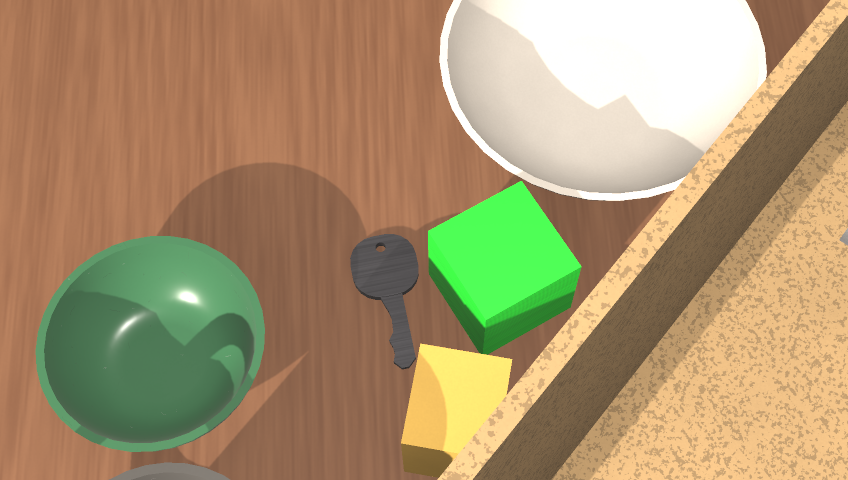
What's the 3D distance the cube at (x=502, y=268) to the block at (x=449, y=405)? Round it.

0.05 metres.

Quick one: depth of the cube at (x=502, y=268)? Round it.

0.43 metres.

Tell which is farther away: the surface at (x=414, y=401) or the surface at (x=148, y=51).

The surface at (x=148, y=51).

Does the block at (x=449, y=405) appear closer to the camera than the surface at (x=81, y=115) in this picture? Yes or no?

Yes.

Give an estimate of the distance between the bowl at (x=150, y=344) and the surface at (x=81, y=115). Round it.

0.11 metres.

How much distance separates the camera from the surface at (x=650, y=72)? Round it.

0.51 metres.

